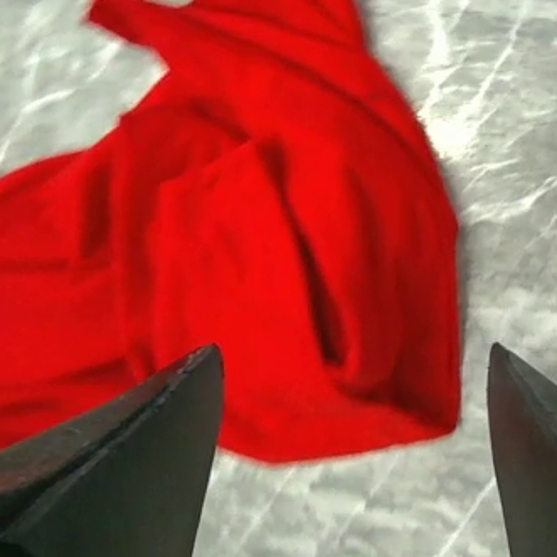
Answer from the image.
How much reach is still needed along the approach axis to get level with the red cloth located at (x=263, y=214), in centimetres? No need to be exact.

10 cm

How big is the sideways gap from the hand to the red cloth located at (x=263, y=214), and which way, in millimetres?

38 mm left

